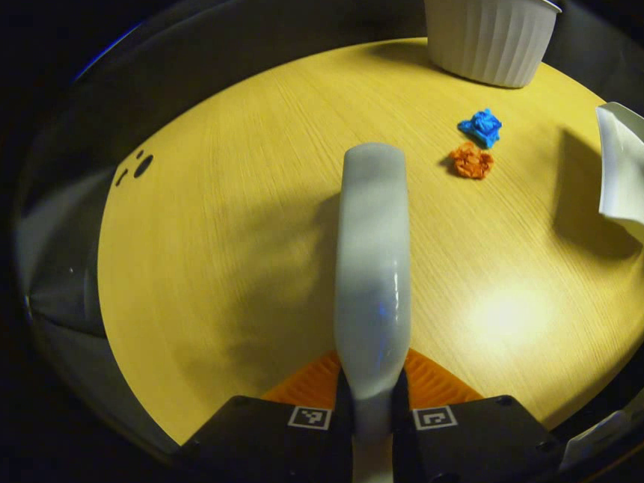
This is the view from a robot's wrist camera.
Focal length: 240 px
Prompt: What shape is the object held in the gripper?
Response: It is long and narrow with a rounded end.

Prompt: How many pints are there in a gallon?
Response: 8 pints

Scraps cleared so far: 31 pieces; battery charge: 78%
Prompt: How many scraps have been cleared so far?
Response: 31 pieces have been cleared so far.

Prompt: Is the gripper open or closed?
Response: The gripper is closed around a pale object.

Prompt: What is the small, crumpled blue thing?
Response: A scrunched-up scrap, likely paper

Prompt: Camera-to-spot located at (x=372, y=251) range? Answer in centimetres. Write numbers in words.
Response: Ten centimetres

